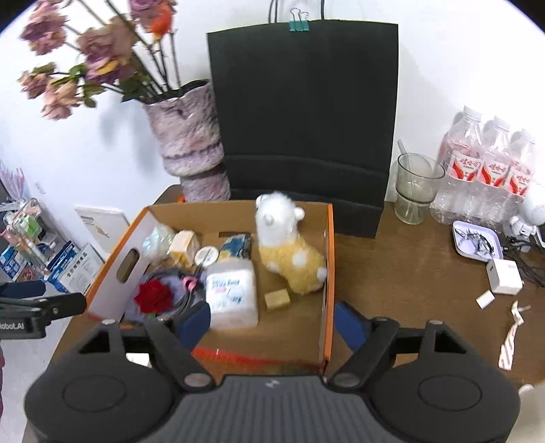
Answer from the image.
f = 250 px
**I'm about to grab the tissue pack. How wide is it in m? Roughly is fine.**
Maybe 0.06 m.

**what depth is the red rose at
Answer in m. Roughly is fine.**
Close to 0.32 m.

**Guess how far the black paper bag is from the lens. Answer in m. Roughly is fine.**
The camera is 0.30 m from the black paper bag.

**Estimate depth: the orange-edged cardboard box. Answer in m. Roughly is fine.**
Maybe 0.28 m.

